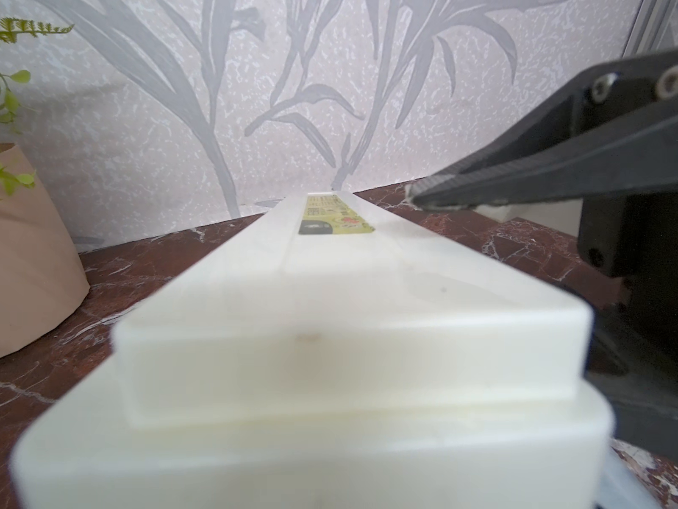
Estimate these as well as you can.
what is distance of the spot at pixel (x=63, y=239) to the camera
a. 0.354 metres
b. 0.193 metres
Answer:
a
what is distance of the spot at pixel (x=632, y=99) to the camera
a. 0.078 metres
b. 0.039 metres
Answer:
a
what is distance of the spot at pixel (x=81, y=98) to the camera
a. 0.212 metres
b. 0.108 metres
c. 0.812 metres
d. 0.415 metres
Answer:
d
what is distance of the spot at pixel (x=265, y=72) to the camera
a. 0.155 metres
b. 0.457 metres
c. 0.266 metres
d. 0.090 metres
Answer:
b
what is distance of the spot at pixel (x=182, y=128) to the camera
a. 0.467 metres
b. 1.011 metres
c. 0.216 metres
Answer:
a
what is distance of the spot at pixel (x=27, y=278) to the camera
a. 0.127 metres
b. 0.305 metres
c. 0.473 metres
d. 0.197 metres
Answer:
b
